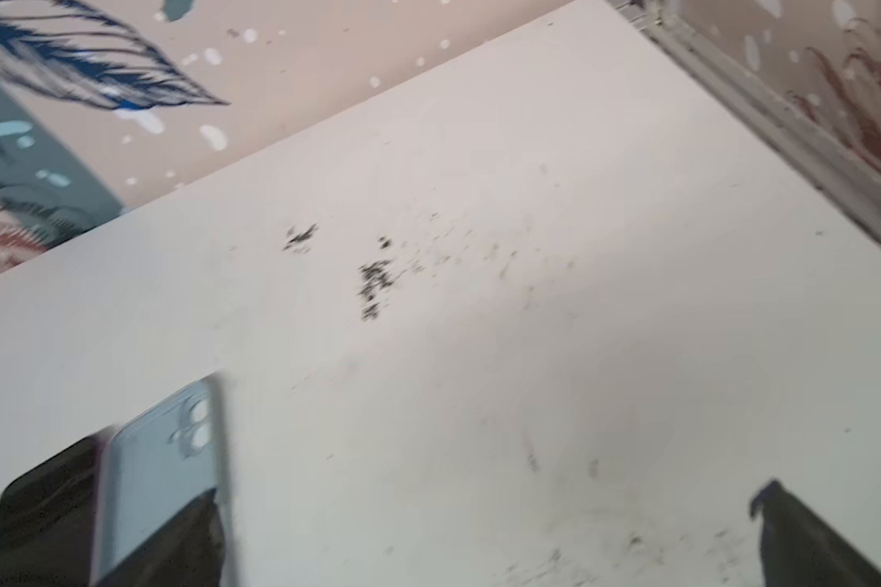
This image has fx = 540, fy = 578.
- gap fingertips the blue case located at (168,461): 32.9 centimeters
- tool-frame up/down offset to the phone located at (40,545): down: 21.8 centimeters
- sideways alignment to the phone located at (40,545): left: 26.9 centimeters
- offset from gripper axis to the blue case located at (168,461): left: 20.4 centimeters, down: 19.2 centimeters
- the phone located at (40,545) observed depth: 31.9 centimeters
